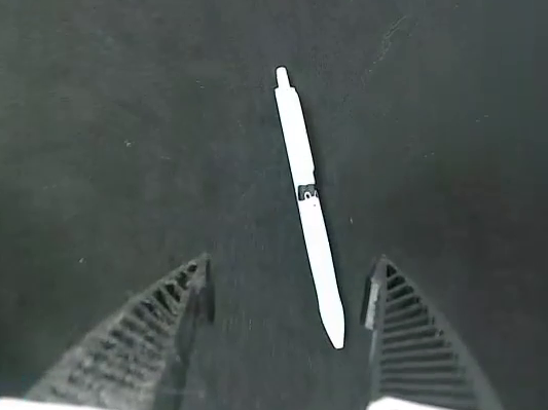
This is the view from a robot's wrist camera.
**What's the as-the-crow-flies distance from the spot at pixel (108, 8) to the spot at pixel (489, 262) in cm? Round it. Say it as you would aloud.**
Twenty-four centimetres.

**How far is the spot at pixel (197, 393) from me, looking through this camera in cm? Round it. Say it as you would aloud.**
Twenty-three centimetres.

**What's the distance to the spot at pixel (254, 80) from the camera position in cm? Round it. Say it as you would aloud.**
Twenty-five centimetres.

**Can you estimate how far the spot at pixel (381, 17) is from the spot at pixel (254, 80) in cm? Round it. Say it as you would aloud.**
Eight centimetres.

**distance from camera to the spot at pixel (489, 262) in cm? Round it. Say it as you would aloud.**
Twenty-four centimetres.

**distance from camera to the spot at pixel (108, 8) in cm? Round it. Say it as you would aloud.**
Twenty-five centimetres.

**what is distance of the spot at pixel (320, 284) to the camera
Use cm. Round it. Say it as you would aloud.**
Twenty-three centimetres.

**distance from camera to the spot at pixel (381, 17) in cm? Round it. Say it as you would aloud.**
Twenty-six centimetres.

